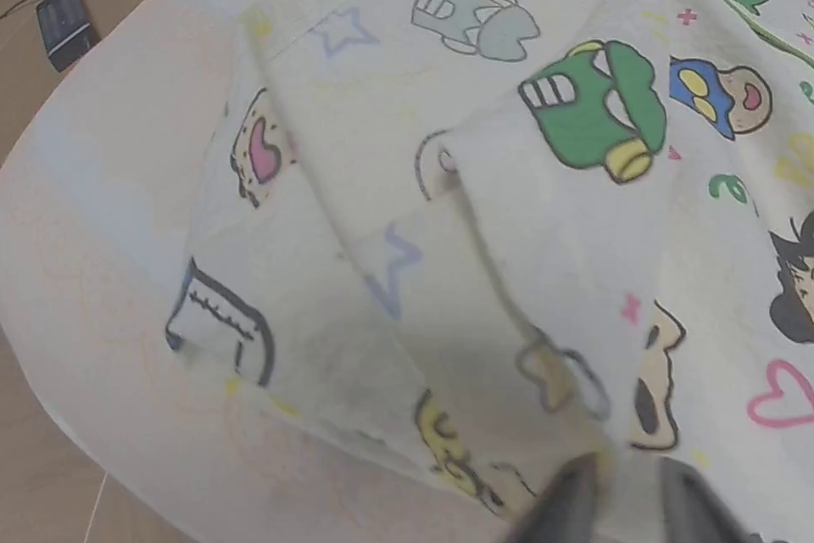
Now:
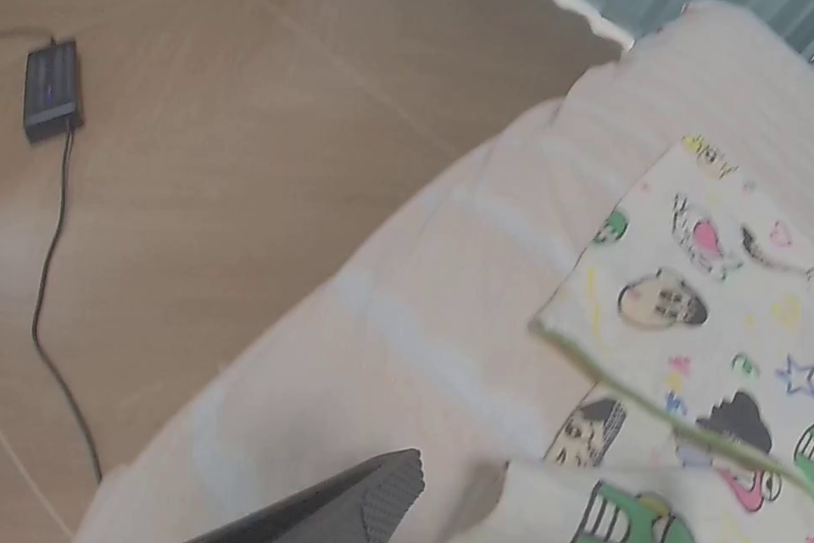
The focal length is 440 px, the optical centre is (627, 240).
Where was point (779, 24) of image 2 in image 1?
out of view
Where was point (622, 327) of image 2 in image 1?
out of view
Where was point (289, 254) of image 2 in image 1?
hidden
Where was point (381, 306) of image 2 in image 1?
out of view
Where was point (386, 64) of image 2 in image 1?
out of view
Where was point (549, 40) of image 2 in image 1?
out of view
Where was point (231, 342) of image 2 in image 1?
hidden
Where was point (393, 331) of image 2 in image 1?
out of view
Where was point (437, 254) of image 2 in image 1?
out of view
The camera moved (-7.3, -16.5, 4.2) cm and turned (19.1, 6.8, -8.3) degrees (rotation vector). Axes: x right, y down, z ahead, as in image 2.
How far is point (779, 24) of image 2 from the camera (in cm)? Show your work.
Same point in image 1: out of view, so can't triangulate
Depth ≈ 136.5 cm
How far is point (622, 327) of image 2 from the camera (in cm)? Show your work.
Same point in image 1: out of view, so can't triangulate
Depth ≈ 18.9 cm
